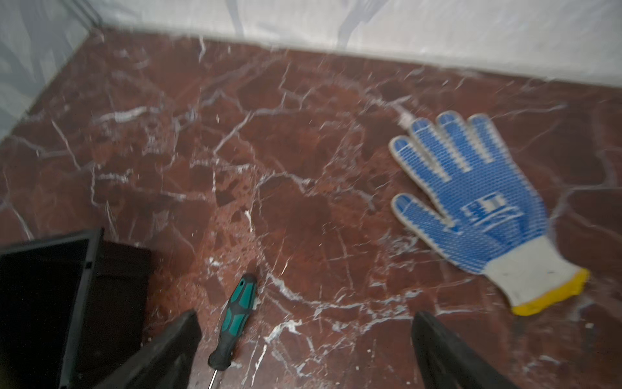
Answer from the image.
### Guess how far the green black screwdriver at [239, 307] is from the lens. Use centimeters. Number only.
22.3

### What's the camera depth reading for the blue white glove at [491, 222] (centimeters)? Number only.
23.4

